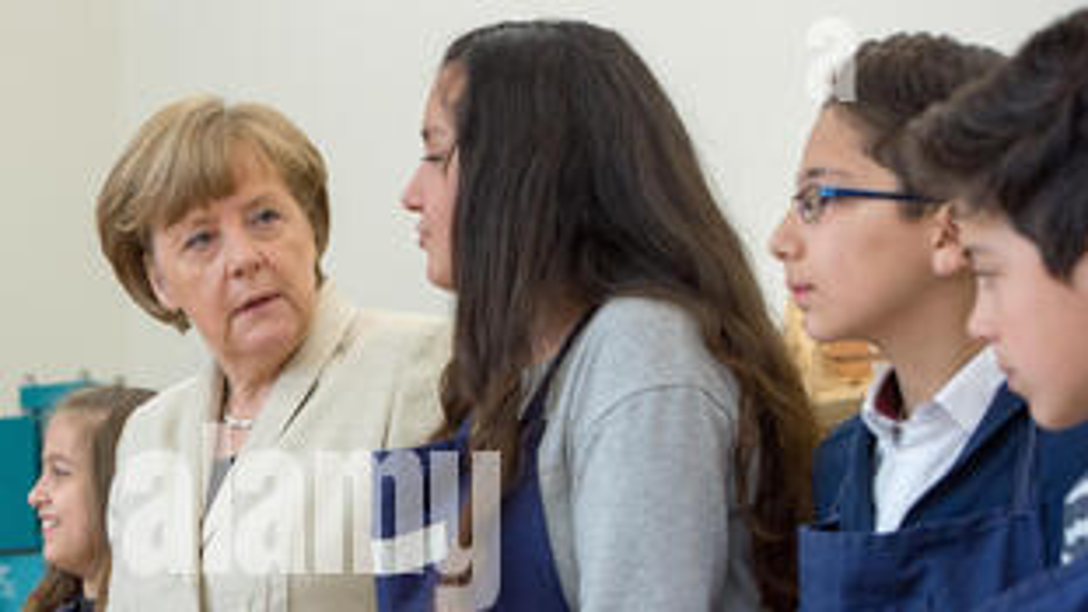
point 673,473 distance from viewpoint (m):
2.7
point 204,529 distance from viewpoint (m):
3.4
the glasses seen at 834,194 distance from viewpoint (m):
2.8
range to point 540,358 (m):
2.9
